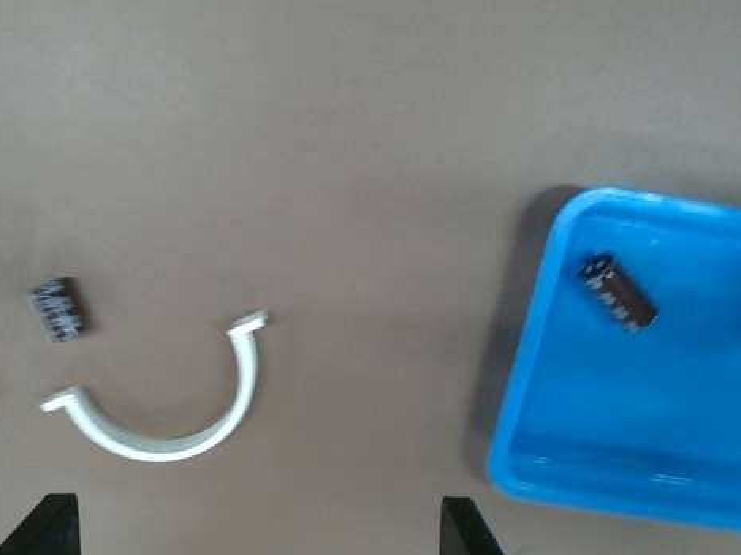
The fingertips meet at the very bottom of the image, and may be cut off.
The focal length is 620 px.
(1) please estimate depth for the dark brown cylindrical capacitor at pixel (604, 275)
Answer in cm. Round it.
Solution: 46
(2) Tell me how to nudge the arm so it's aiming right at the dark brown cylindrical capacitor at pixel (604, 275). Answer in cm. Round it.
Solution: 24 right; 5 up
